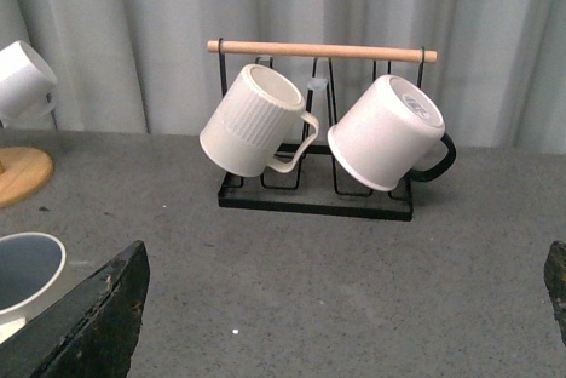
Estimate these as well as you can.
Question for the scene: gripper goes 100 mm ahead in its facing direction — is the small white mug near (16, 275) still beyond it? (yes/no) yes
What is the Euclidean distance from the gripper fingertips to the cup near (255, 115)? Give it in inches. roughly 15.1 in
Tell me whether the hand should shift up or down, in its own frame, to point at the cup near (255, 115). down
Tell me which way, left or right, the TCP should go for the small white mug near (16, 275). left
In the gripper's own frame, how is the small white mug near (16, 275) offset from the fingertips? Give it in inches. left 9.0 in / down 8.1 in / forward 7.7 in
